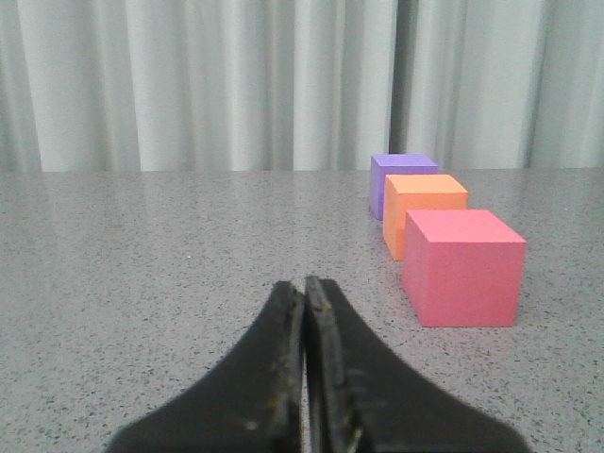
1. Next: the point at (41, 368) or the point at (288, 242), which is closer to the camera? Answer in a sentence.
The point at (41, 368) sits closer.
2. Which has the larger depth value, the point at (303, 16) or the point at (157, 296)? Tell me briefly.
Probably the point at (303, 16).
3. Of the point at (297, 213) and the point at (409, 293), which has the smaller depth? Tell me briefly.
Looks like the point at (409, 293).
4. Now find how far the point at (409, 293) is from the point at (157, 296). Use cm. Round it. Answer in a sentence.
It's about 18 centimeters.
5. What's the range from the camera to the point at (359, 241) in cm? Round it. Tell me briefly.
Looks like 44 centimeters.
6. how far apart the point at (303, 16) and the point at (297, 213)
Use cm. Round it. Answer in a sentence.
I'd say 31 centimeters.
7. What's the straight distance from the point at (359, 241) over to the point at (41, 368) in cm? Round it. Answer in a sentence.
That's roughly 27 centimeters.
